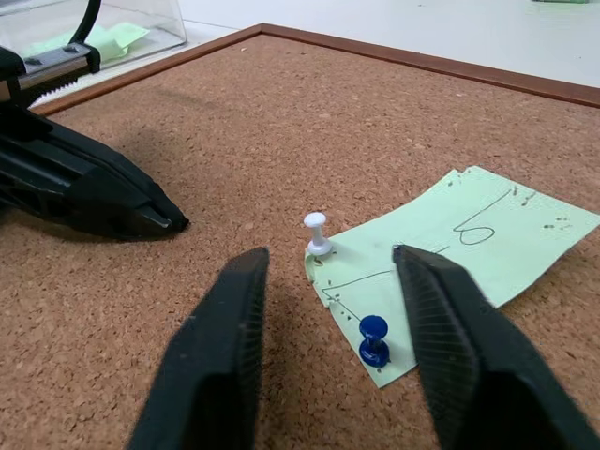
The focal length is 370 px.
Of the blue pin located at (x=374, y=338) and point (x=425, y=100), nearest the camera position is the blue pin located at (x=374, y=338).
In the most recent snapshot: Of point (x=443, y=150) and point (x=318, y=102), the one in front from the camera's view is point (x=443, y=150).
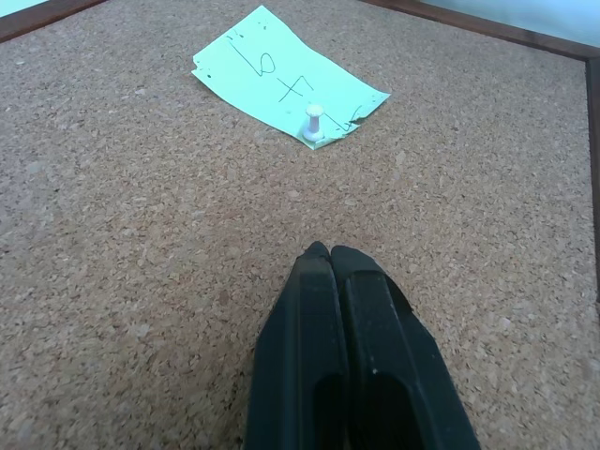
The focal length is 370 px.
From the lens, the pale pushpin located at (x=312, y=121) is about 13.8 centimeters away.
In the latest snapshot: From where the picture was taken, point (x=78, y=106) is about 14.3 centimeters away.
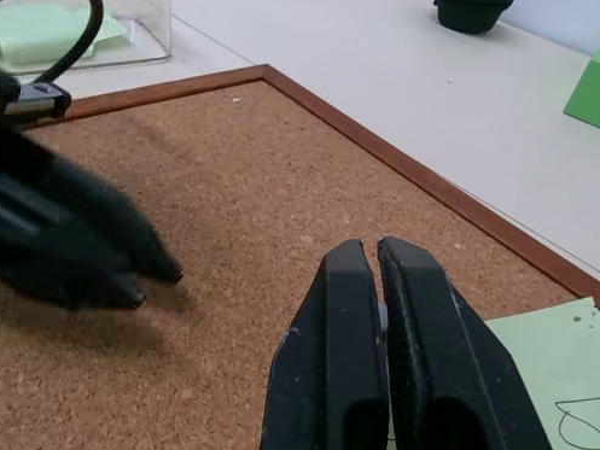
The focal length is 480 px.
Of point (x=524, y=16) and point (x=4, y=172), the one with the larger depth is point (x=524, y=16).
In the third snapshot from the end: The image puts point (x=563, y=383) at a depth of 8.6 centimeters.
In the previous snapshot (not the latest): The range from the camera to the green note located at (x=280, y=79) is 16.8 centimeters.
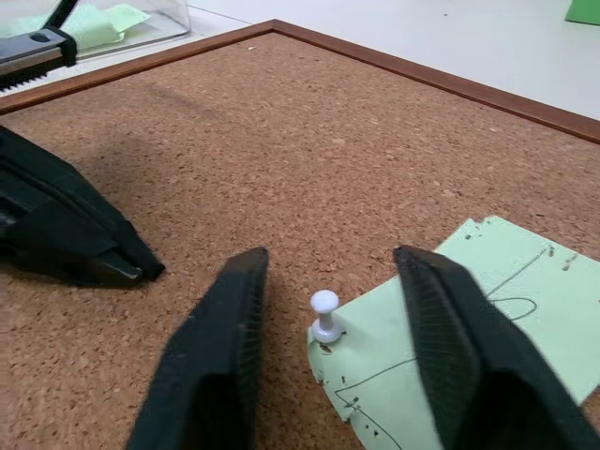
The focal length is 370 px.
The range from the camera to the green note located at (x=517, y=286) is 10.7 centimeters.
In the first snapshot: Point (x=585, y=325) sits 9.6 centimeters from the camera.
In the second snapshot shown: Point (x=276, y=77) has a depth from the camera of 16.9 centimeters.
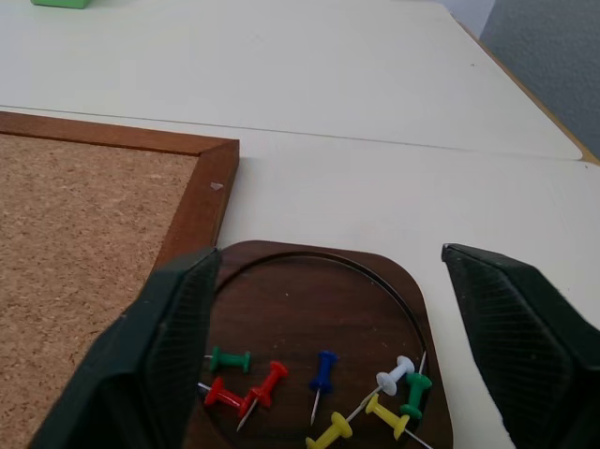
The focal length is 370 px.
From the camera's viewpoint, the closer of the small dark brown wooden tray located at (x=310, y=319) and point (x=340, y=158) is the small dark brown wooden tray located at (x=310, y=319).
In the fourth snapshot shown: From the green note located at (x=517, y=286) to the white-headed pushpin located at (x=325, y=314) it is 6.1 centimeters.
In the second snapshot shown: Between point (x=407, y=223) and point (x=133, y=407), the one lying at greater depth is point (x=407, y=223).
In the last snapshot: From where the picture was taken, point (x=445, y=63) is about 38.2 centimeters away.
